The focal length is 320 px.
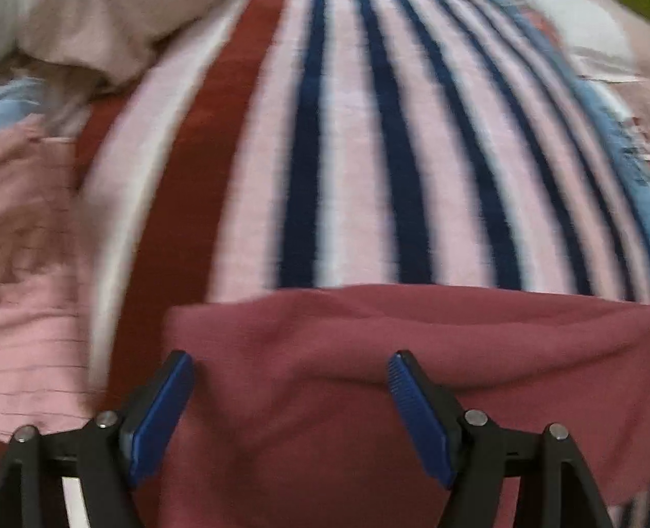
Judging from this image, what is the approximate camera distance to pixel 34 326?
5.09 inches

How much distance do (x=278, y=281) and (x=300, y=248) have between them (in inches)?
0.95

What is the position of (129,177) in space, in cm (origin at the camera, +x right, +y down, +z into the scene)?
(-15.7, -7.2, 21.5)

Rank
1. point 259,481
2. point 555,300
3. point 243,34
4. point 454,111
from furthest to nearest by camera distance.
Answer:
point 243,34
point 454,111
point 555,300
point 259,481

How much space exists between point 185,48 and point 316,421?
1.398ft

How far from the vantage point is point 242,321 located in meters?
0.156

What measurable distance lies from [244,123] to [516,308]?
0.237m

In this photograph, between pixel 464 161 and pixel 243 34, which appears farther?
pixel 243 34

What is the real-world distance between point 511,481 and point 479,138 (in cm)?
24.5

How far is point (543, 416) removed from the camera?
134 millimetres

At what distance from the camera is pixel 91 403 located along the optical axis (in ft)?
0.465

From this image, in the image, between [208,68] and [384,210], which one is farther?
[208,68]

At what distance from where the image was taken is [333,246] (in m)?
0.186

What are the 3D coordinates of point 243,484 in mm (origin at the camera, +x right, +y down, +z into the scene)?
(-38, 111, 127)

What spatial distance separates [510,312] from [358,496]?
12.8cm

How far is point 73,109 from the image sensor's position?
25.9 cm

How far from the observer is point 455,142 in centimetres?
22.2

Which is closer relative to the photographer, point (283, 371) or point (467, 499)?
point (467, 499)

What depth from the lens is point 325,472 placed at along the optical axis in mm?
131

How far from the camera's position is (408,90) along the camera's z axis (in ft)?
0.823

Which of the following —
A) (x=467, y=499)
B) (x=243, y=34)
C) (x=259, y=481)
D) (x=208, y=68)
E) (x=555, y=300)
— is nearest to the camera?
(x=467, y=499)

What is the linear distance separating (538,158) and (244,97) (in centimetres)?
26.6

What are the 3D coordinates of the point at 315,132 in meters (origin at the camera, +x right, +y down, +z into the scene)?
(-0.005, -0.101, 0.227)
